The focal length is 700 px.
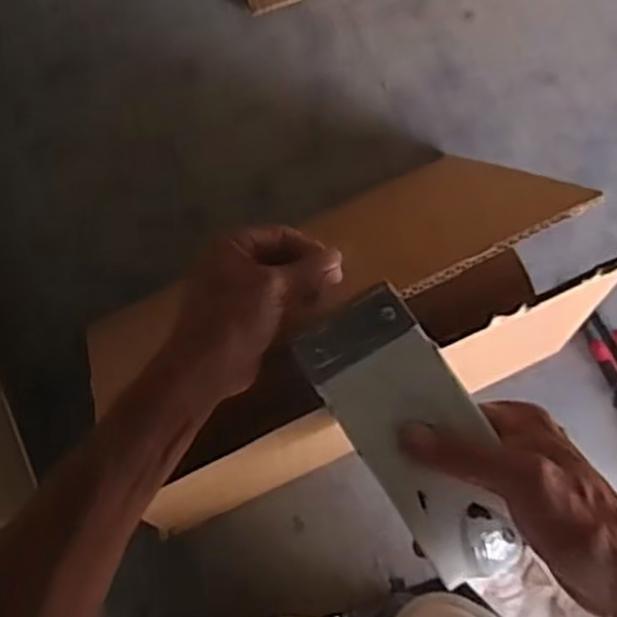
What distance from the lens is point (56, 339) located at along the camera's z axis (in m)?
0.614

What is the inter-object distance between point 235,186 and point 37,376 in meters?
0.246

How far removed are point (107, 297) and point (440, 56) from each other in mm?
382

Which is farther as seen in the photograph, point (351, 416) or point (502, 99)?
point (502, 99)

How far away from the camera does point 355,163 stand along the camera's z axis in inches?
25.69

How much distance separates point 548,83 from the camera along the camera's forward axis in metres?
0.676

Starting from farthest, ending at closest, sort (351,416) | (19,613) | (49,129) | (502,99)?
1. (502,99)
2. (49,129)
3. (351,416)
4. (19,613)

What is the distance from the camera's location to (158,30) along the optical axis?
23.96 inches

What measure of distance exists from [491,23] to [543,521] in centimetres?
46.5

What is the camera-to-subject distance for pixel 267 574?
25.46 inches

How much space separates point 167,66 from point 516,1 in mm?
325

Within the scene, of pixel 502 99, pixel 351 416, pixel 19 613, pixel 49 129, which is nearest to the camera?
pixel 19 613

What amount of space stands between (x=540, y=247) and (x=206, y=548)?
0.399 m

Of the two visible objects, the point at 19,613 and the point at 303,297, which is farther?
the point at 303,297

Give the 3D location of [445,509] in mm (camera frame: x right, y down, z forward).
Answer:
(63, 100, 407)

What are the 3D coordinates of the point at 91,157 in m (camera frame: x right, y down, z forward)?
(-0.204, -0.141, 0.610)

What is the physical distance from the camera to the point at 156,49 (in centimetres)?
61.0

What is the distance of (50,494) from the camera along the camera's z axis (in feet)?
1.183

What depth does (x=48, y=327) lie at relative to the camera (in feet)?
1.993

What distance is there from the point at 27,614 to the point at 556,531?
0.831 feet

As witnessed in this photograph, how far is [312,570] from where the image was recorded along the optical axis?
2.140ft

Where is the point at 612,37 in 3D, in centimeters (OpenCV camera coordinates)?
(26.7, -25.4, 68.7)

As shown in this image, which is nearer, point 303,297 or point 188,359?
point 188,359
